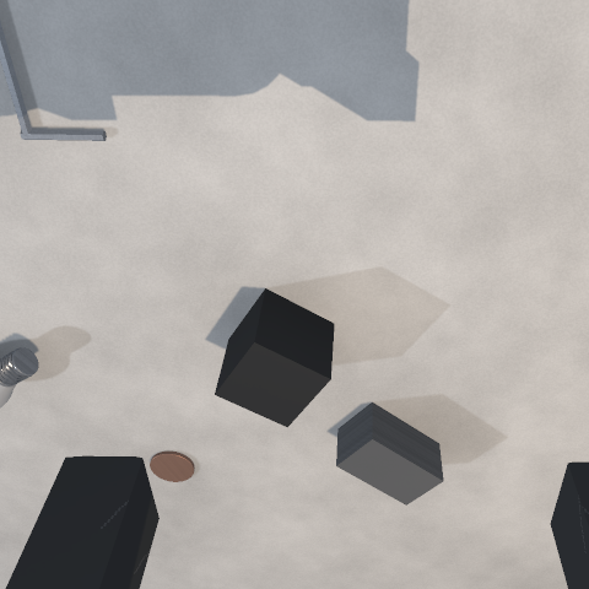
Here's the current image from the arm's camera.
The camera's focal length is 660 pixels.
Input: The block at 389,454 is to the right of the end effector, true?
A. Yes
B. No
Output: A.
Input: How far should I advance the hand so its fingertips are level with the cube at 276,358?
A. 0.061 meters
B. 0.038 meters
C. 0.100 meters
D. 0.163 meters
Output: C.
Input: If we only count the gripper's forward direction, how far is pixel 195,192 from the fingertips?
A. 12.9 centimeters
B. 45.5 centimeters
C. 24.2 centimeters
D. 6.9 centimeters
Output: A.
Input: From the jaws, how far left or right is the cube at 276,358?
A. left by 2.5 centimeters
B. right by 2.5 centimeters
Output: A.
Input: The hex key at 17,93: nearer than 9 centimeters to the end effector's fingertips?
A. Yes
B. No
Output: B.
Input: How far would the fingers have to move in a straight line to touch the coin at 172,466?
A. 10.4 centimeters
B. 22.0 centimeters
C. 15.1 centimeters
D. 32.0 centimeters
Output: B.
